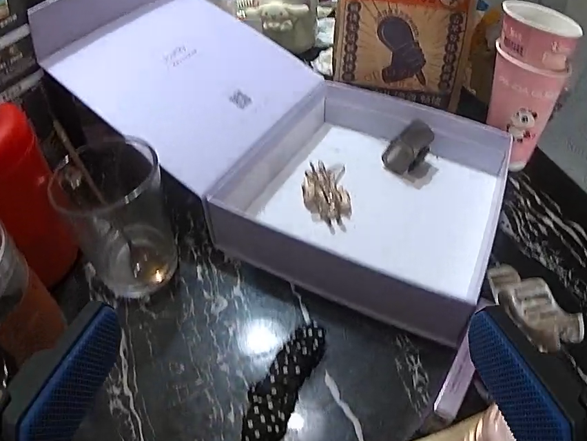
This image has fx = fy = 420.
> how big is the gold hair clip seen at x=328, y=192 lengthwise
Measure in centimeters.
around 6.6cm
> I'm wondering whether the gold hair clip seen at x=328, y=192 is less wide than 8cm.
yes
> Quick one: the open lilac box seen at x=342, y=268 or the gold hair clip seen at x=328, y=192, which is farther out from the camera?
the gold hair clip
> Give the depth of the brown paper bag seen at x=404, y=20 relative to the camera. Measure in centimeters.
around 43.1cm
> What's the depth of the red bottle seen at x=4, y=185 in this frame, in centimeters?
around 26.3cm
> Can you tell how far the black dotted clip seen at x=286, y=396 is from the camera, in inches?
around 10.2in
